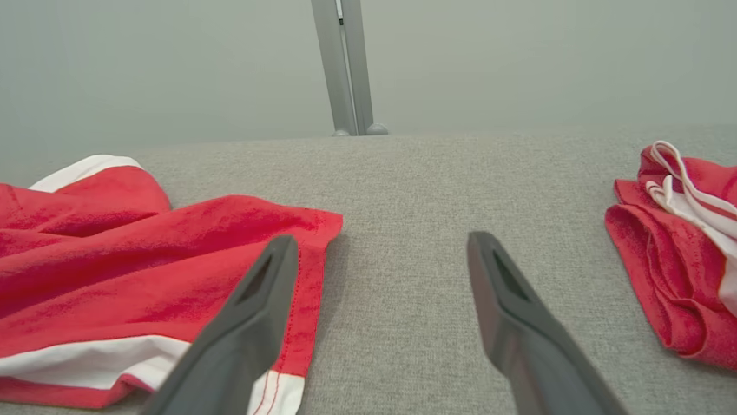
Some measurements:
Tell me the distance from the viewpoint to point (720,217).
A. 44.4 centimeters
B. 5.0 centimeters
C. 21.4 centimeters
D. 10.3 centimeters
C. 21.4 centimeters

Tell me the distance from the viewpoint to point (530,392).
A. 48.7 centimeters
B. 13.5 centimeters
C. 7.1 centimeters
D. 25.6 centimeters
C. 7.1 centimeters

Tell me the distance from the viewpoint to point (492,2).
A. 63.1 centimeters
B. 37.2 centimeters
A. 63.1 centimeters

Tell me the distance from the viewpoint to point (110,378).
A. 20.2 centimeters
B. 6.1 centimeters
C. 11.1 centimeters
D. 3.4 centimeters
A. 20.2 centimeters

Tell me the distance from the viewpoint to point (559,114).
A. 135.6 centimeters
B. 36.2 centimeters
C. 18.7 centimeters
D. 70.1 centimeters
D. 70.1 centimeters

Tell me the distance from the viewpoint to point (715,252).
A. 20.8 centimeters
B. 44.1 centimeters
A. 20.8 centimeters

